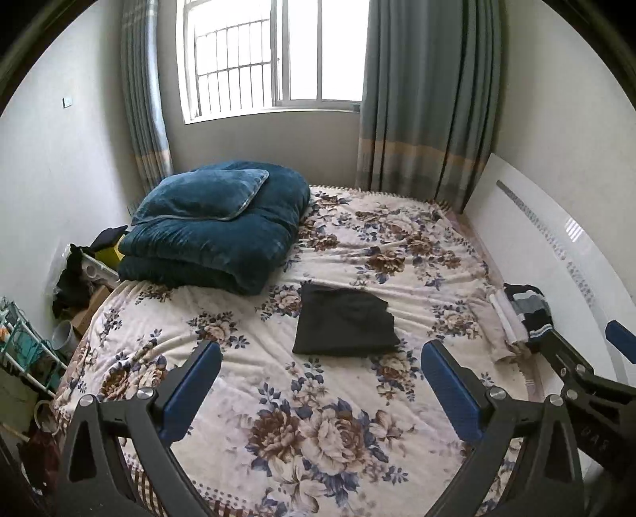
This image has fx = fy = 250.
Of the point at x=201, y=149 and the point at x=142, y=349, the lower depth value goes to the point at x=142, y=349.
The image puts the point at x=216, y=154 at a depth of 1.67 metres.
The range offset of the point at x=421, y=173 beyond the point at x=480, y=201 is 0.21 metres.
The camera sees the point at x=303, y=84 at a depth of 1.37 metres.
The Euclidean distance from the point at x=303, y=84 to the point at x=410, y=165 measures 0.95 metres.
